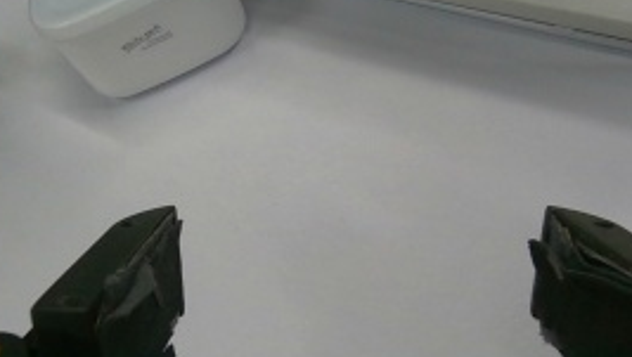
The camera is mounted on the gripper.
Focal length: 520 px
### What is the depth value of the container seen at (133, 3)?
26.9 centimeters

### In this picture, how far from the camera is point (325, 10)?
31.7 centimeters

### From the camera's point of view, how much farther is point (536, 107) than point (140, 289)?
15.7 centimeters

